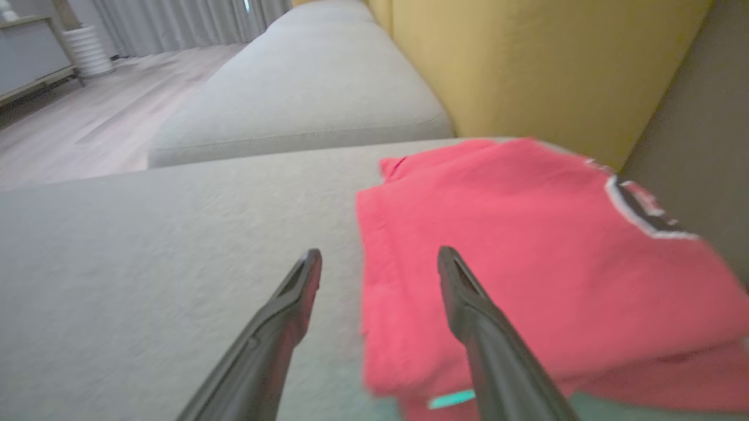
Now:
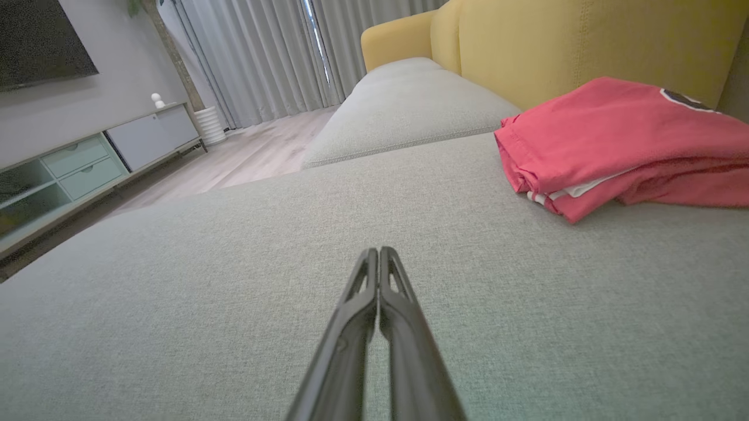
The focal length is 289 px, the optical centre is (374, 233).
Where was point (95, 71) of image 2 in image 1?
out of view
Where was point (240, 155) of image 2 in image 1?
[125, 96]
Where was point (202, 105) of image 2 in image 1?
[77, 23]
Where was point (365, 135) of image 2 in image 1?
[238, 116]
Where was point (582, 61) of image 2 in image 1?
[512, 59]
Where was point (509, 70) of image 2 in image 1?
[436, 46]
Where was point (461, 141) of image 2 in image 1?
[340, 165]
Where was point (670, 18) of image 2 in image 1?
[621, 21]
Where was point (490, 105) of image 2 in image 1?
[405, 92]
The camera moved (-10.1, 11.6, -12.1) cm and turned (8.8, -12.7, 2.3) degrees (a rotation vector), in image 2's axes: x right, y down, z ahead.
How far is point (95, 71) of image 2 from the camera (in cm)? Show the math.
In image 1: out of view, so can't triangulate
Depth: about 210.6 cm
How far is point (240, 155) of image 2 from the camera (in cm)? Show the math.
In image 1: (125, 96)
Lens distortion: too large to triangulate
Depth: about 240.0 cm
